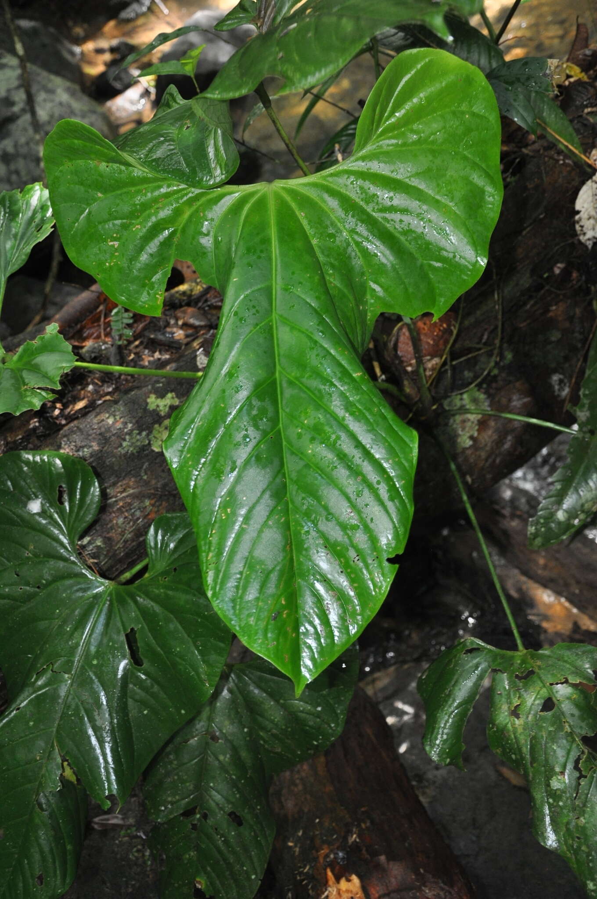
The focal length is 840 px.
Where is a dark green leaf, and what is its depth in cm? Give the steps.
Position in the image: (302, 343)
Endpoints: (266, 657), (401, 55)
Span in the image = sqrt((401 - 266)**2 + (657 - 55)**2) = 617 px
True span ~ 34.3 cm
Distance = focal length * true span / span in the image = 840 * 34.3 / 617 = 46.7 cm
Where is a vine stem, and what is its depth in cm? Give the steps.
Position in the image: (482, 544)
Endpoints: (435, 434), (523, 650)
Span in the image = sqrt((523 - 435)**2 + (650 - 434)**2) = 233 px
True span ~ 18.2 cm
Distance = focal length * true span / span in the image = 840 * 18.2 / 233 = 65.6 cm
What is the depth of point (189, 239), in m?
0.518
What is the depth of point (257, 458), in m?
0.455
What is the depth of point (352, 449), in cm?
45.6
